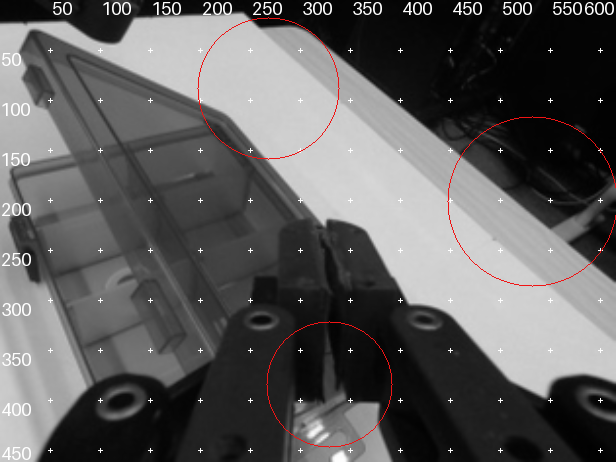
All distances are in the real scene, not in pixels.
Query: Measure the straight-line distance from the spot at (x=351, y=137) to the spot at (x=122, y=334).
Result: 26.7 centimetres
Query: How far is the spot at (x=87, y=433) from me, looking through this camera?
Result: 5.0 centimetres
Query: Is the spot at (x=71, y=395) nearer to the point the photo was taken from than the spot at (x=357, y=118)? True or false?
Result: true
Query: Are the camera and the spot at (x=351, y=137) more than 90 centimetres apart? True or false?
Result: false
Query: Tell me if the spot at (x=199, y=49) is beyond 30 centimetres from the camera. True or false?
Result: true
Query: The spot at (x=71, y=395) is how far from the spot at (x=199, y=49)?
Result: 36.1 centimetres
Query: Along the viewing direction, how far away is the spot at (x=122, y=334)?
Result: 21.6 centimetres
